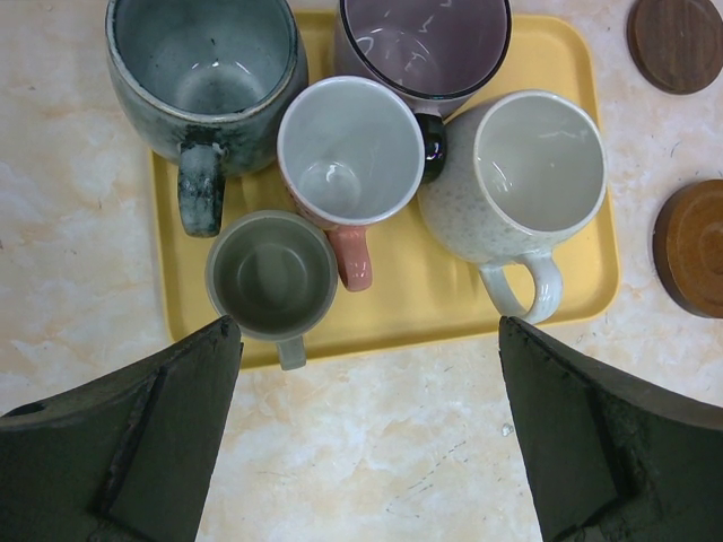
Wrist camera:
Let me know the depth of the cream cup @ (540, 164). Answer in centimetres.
Depth: 26.6 centimetres.
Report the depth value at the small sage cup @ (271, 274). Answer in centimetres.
Its depth is about 27.1 centimetres.
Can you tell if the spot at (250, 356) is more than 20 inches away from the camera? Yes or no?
no
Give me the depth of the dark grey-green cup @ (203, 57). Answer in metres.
Estimated at 0.259 metres.
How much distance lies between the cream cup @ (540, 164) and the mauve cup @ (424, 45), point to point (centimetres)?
Estimated: 11.1 centimetres.
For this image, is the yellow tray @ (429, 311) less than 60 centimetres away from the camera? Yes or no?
yes
